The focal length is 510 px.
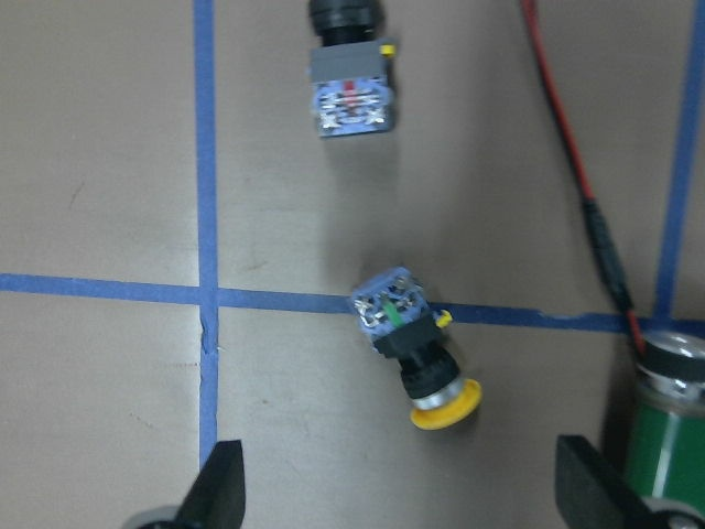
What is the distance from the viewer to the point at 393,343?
24.5cm

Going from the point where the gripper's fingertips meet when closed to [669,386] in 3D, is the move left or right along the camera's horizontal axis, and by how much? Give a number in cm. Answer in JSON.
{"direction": "right", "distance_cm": 11.3}

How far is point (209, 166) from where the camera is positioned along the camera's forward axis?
263 millimetres

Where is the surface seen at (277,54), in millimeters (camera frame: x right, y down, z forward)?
(-39, -105, 253)

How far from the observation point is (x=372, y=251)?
0.882 ft

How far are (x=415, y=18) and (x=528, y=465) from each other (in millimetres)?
245

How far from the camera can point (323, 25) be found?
22.6 cm

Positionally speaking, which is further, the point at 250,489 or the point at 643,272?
the point at 250,489

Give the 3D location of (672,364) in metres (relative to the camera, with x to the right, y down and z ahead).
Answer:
(0.124, 0.038, 0.200)

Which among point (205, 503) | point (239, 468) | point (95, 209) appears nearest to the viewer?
point (205, 503)

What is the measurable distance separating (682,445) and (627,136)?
0.476 feet

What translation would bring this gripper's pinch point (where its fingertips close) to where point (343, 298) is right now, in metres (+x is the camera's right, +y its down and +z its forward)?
(-0.019, -0.041, 0.114)

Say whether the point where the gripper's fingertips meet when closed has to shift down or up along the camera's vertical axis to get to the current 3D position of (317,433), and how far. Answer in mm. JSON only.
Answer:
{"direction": "down", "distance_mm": 37}

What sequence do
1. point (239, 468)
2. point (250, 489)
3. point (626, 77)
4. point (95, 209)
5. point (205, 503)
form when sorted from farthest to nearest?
point (250, 489) > point (95, 209) > point (626, 77) > point (239, 468) > point (205, 503)

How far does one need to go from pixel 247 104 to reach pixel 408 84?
81mm

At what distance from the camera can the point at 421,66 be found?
25.1 centimetres

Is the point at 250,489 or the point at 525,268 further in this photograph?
the point at 250,489

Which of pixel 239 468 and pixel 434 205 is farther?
pixel 434 205

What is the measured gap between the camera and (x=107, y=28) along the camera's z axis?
9.95 inches

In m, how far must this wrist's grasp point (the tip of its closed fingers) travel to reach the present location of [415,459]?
0.140

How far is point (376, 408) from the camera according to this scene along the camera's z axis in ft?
0.934

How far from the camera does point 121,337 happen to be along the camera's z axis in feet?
0.924

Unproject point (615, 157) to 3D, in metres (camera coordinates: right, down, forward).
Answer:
(0.130, -0.055, 0.255)

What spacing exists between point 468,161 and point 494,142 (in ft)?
0.050

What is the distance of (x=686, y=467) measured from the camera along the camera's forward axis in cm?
20.6

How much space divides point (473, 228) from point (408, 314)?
0.059 m

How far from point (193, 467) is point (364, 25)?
9.92 inches
